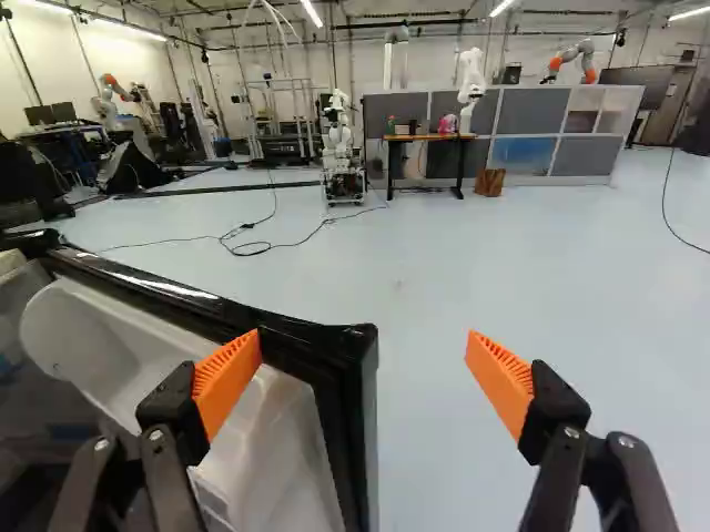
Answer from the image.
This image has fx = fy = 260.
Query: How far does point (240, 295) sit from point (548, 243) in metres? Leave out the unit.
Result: 2.46
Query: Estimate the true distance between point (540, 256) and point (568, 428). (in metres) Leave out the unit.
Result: 2.33
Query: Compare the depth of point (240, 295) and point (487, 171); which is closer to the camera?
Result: point (240, 295)
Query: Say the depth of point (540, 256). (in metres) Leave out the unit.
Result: 2.04
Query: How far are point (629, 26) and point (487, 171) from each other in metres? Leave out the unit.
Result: 6.89
